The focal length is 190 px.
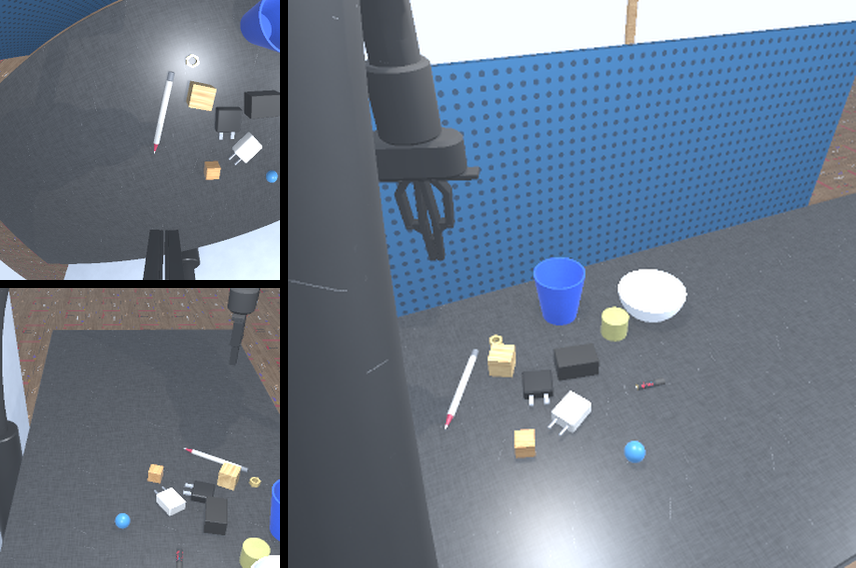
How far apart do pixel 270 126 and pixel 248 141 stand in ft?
0.203

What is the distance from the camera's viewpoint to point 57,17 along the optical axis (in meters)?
0.710

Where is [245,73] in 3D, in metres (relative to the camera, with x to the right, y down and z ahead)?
(0.172, -0.114, 0.268)

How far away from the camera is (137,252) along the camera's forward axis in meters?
0.513

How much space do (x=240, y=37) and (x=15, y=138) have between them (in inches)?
19.13

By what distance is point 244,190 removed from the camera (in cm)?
37.2

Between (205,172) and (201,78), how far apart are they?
172mm

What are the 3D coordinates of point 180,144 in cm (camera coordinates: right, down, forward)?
(7.3, 0.7, 33.8)

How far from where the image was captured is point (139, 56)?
0.917 feet

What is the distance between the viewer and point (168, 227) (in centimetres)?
44.4

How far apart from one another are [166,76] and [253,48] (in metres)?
0.155

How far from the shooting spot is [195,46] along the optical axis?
262mm

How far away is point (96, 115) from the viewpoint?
331mm

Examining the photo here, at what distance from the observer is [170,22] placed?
0.822ft

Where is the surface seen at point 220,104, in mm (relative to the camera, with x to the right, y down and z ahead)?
(135, -61, 298)

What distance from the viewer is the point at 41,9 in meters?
0.559

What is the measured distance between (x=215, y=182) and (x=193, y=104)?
191mm
